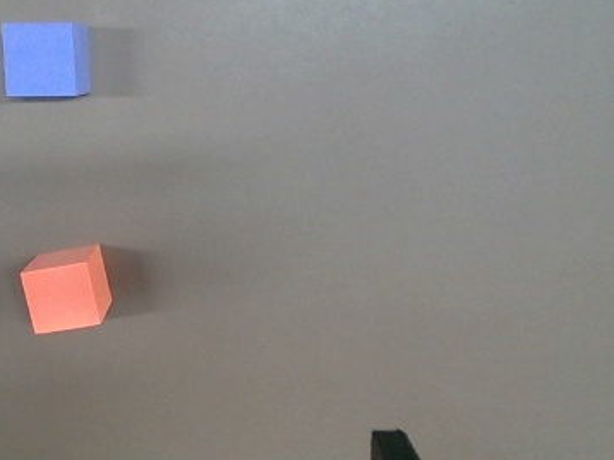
Sorting by position in the frame with the lowest in the image listed first, which of the orange block @ x=67, y=290 or the purple block @ x=43, y=59 comes first?
the orange block
If the robot grabbed at the view's centre and missed the orange block @ x=67, y=290, on which side of the orange block @ x=67, y=290 did that attempt land, right or left?
right
